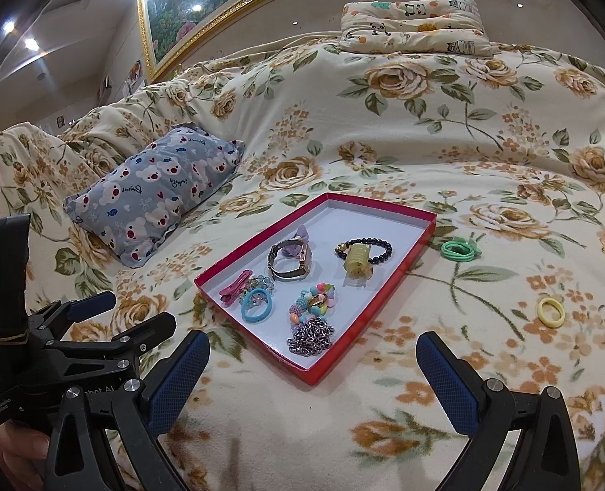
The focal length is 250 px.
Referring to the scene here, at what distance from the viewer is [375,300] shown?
22.2 centimetres

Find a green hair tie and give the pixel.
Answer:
[459, 249]

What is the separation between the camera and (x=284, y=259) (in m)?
0.351

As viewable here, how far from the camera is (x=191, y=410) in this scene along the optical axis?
16.2 cm

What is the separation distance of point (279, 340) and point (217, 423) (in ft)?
0.344

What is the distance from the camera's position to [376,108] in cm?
54.6

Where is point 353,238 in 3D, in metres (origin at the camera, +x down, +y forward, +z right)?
(-0.011, 0.360, 0.075)

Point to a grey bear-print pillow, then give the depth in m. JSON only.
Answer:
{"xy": [152, 193], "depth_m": 0.573}

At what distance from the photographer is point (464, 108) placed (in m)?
0.439

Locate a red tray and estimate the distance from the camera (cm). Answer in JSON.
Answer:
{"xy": [312, 374], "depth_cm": 17.5}

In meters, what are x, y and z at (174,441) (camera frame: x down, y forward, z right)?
(0.159, 0.137, -0.109)

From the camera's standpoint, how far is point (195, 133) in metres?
0.755

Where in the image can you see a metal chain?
(311, 335)

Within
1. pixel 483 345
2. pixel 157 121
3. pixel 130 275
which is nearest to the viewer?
pixel 483 345

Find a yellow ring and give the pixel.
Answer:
(551,311)

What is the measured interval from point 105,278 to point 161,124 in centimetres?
61.7

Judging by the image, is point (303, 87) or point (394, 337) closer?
point (394, 337)

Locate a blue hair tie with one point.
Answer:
(256, 305)

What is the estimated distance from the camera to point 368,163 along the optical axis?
59.7cm

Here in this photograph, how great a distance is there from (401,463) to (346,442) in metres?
0.040

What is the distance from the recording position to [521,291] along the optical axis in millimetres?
191

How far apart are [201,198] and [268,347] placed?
0.661 m

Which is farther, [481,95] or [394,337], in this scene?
[481,95]
